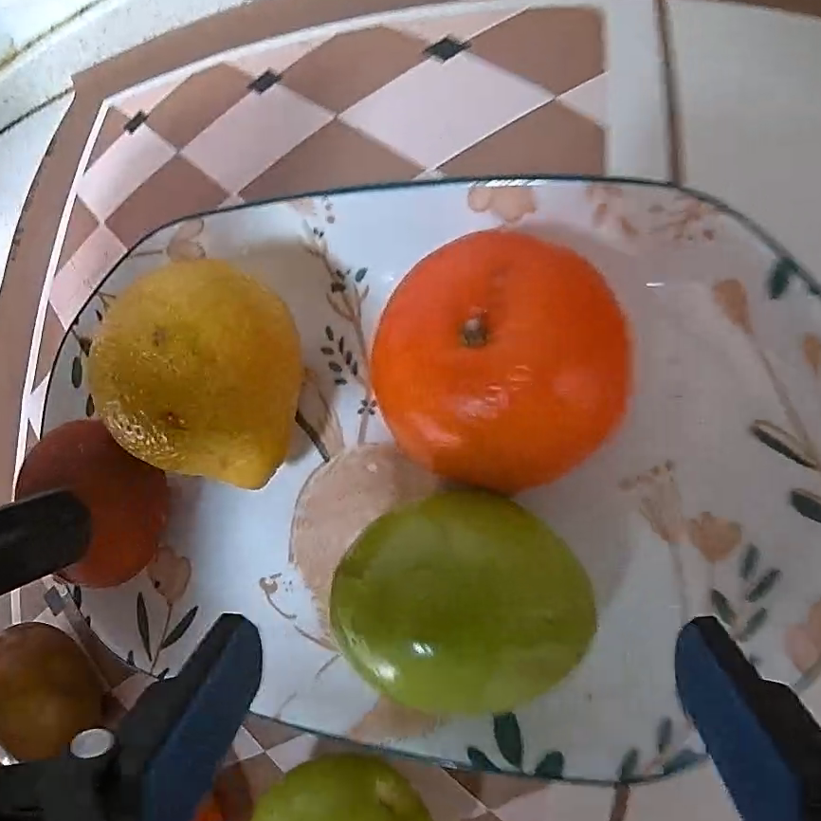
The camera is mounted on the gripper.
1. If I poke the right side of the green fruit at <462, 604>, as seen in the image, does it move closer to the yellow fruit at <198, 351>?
Yes.
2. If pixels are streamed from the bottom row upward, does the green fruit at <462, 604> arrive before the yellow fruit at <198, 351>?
Yes.
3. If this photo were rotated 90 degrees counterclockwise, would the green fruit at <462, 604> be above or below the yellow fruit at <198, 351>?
Above.
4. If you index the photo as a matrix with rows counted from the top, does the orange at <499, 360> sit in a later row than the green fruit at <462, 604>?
No.
